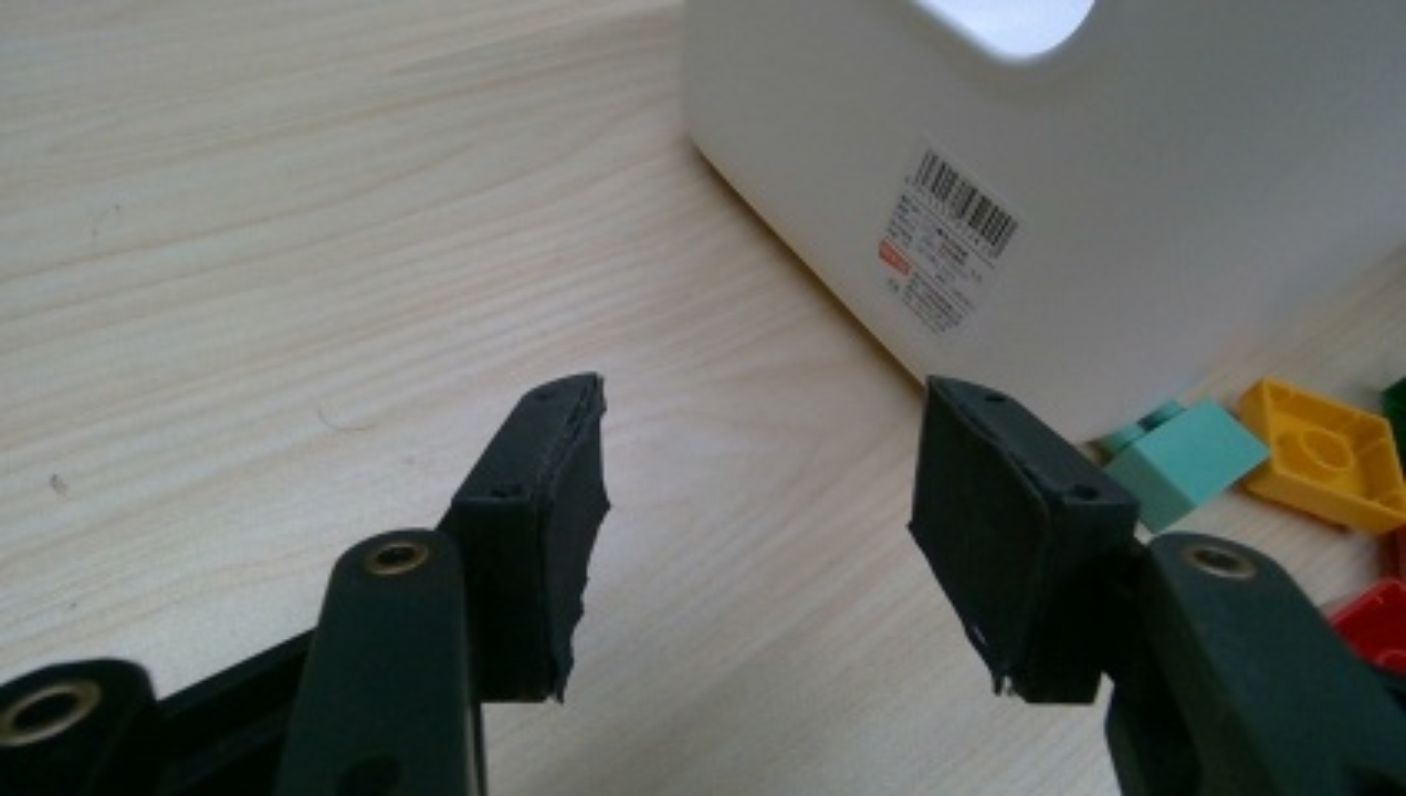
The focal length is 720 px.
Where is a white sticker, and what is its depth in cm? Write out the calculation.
Location: (950, 233)
Opposite edges: (892, 209), (990, 283)
Span in the image = sqrt((990 - 892)^2 + (283 - 209)^2) = 123 px
True span ≈ 2.7 cm
Depth = focal length * true span / span in the image = 720 * 2.7 / 123 = 15.8 cm
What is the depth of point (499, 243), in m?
0.20
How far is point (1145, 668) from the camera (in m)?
0.07
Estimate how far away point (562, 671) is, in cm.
7.8
